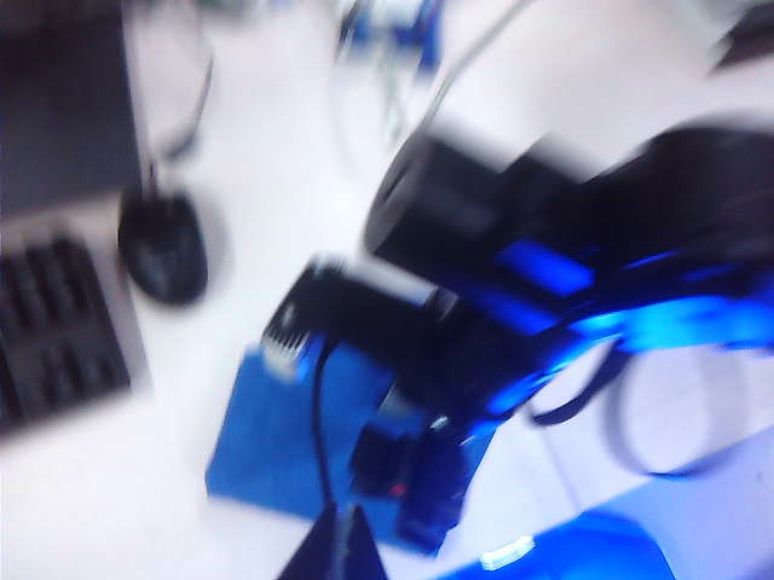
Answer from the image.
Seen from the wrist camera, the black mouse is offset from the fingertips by 177 millimetres left.
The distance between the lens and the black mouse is 425 millimetres.
